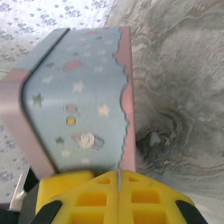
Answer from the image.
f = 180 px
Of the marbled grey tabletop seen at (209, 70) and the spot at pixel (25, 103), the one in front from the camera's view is the spot at pixel (25, 103).
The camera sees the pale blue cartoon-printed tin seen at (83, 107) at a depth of 3.8 inches.
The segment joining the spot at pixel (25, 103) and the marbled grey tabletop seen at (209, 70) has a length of 6.2 inches.
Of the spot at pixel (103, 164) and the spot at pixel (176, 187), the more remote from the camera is the spot at pixel (176, 187).
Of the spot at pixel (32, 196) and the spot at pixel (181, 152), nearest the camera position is the spot at pixel (32, 196).
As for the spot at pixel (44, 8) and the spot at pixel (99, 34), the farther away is the spot at pixel (44, 8).
